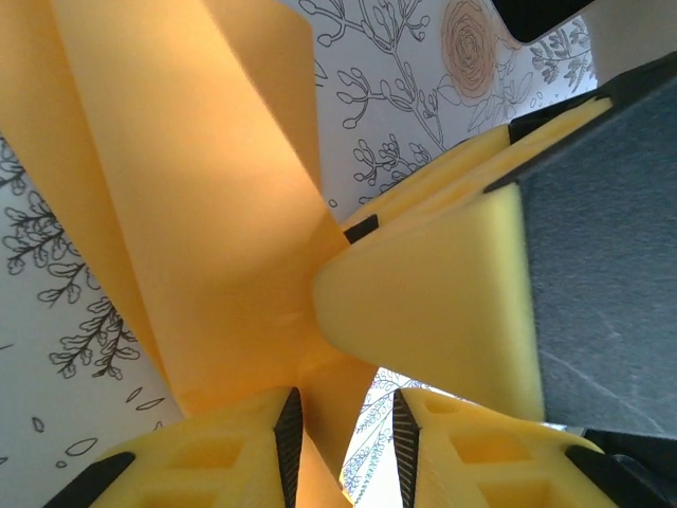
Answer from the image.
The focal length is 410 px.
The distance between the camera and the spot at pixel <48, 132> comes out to 0.072 meters.
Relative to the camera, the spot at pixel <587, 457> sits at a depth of 0.059 meters.
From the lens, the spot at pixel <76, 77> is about 0.071 meters away.
